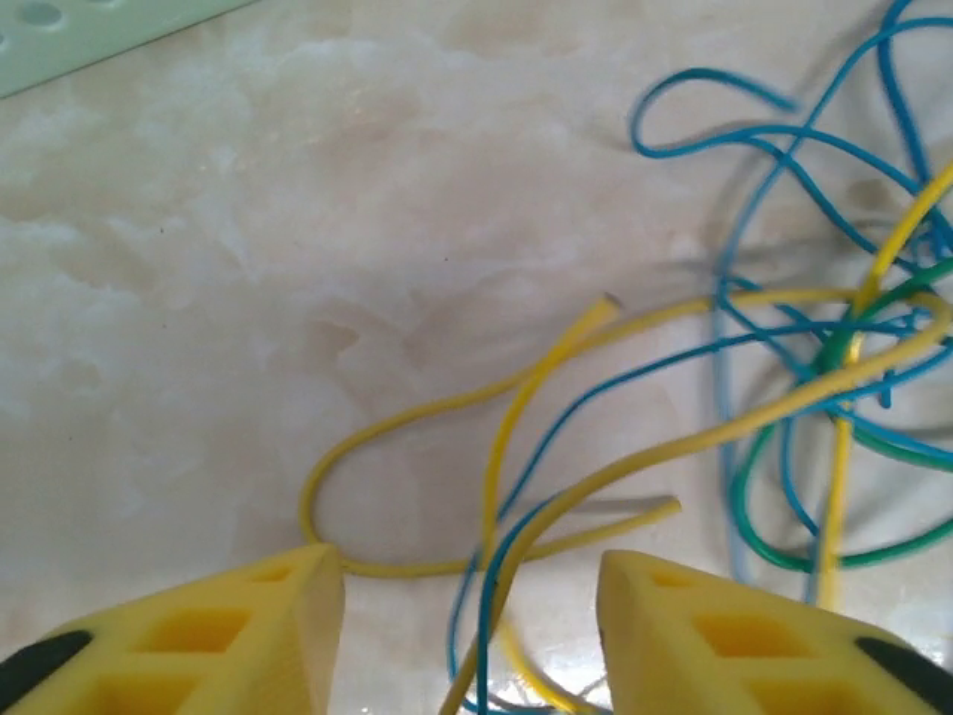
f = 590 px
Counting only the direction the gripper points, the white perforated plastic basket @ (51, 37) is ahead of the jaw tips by 9 centimetres.
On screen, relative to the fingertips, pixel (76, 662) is lower.
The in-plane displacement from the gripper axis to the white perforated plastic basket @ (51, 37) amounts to 10 centimetres left and 8 centimetres up.
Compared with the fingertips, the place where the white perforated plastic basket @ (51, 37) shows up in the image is higher.
